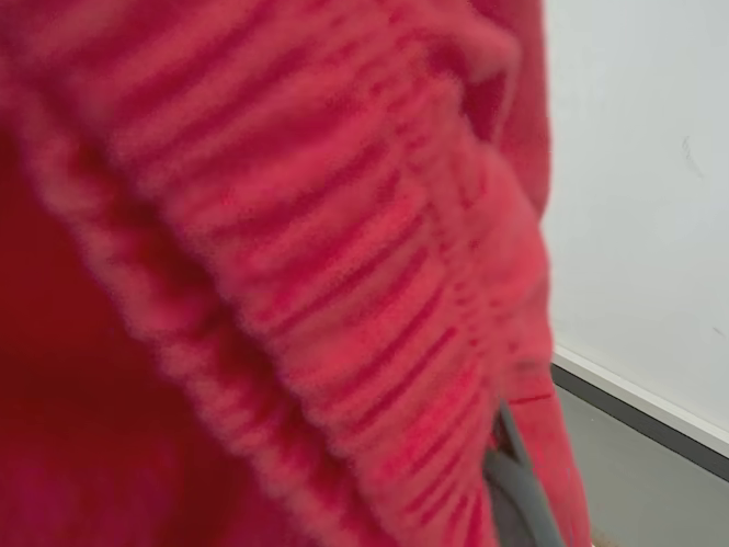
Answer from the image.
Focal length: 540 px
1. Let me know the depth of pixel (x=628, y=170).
54.1cm
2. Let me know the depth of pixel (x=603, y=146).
55.6cm
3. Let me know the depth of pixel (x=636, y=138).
51.9cm
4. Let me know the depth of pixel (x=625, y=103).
51.6cm
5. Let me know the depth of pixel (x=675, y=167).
49.5cm
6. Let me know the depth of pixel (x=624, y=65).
50.2cm
